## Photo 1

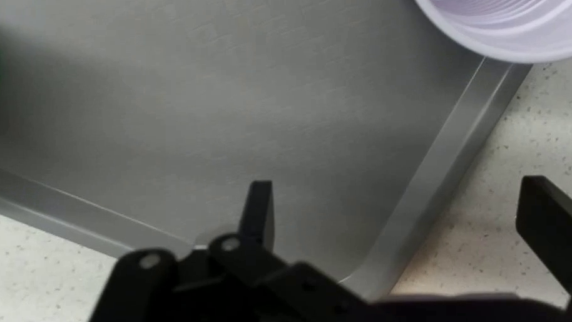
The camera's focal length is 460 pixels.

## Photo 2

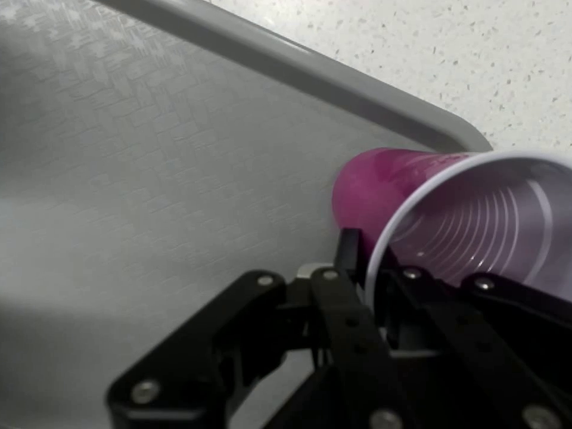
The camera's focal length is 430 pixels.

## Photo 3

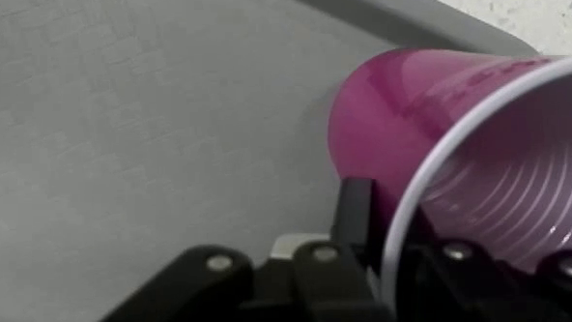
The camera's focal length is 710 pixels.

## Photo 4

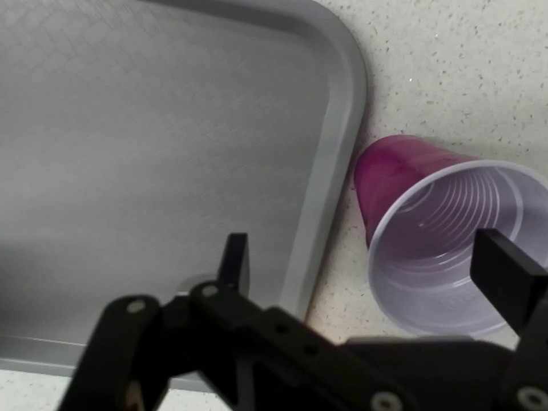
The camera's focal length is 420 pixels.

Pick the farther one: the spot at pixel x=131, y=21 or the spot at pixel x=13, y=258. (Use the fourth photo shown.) The spot at pixel x=13, y=258, by depth.
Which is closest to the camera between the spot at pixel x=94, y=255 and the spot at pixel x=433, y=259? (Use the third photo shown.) The spot at pixel x=433, y=259 is closest.
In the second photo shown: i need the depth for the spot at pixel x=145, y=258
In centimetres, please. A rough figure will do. Around 26 centimetres.
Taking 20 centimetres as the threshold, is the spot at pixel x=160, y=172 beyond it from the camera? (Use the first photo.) Yes.
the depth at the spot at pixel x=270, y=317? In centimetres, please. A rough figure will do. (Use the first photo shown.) Depth: 9 centimetres.
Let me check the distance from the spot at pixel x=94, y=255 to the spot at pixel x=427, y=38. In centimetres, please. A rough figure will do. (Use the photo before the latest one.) It's about 16 centimetres.
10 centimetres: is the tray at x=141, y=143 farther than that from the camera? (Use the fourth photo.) Yes.
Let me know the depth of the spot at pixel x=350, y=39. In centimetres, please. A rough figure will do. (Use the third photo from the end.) It's 25 centimetres away.
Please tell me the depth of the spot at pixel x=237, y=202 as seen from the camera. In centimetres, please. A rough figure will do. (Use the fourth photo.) I'd estimate 30 centimetres.
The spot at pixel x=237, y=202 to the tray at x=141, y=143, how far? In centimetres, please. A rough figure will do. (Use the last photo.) ~8 centimetres
